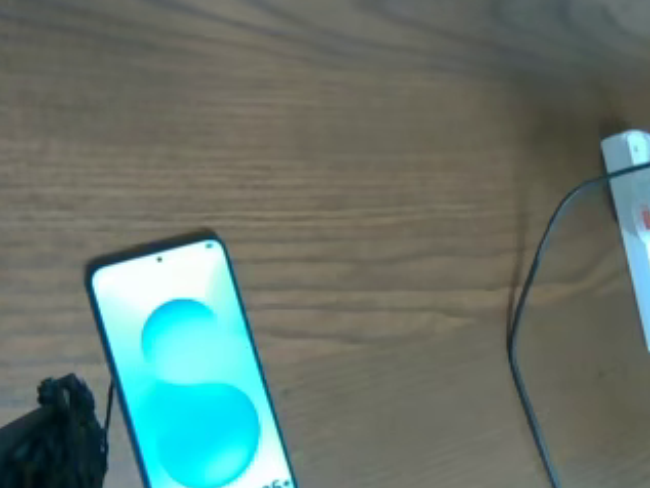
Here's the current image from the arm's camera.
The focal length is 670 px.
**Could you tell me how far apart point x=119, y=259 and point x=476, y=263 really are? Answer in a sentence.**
In the real scene, point x=119, y=259 and point x=476, y=263 are separated by 25.6 centimeters, point to point.

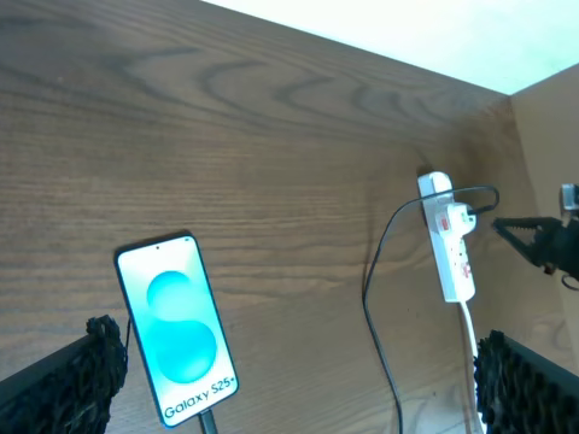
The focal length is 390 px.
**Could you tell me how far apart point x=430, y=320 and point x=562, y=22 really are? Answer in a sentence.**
In the real scene, point x=430, y=320 and point x=562, y=22 are separated by 54.3 centimeters, point to point.

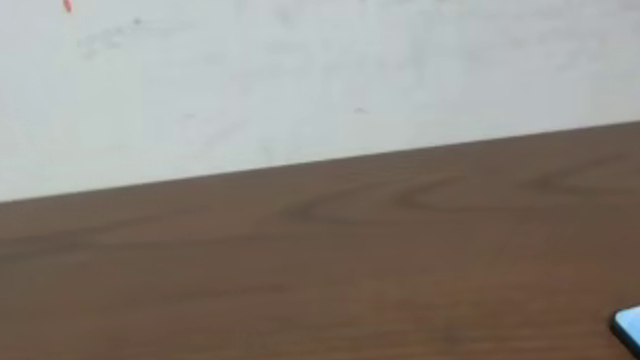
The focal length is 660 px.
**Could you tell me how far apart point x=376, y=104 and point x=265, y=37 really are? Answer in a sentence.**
In the real scene, point x=376, y=104 and point x=265, y=37 are separated by 11.4 centimeters, point to point.

